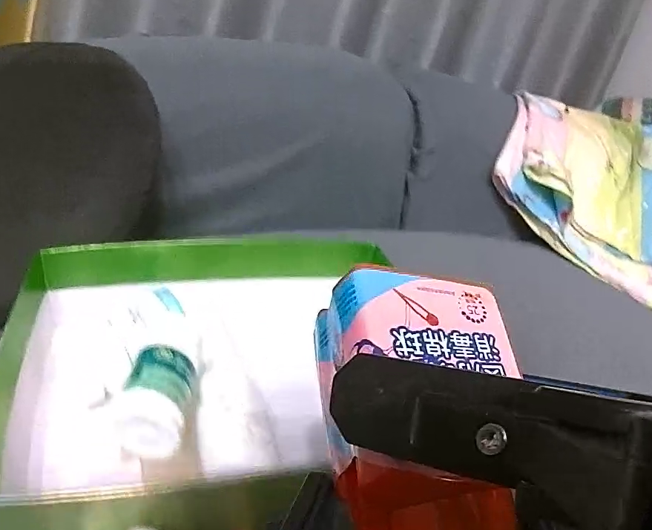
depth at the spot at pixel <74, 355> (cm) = 30.3
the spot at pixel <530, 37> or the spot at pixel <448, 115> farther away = spot at pixel <530, 37>
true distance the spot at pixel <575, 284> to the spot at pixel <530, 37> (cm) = 91.4
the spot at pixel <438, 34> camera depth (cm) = 103.8
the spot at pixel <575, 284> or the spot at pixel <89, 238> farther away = spot at pixel <575, 284>
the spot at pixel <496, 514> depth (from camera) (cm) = 9.4
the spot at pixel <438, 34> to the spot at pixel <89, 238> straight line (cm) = 100.5
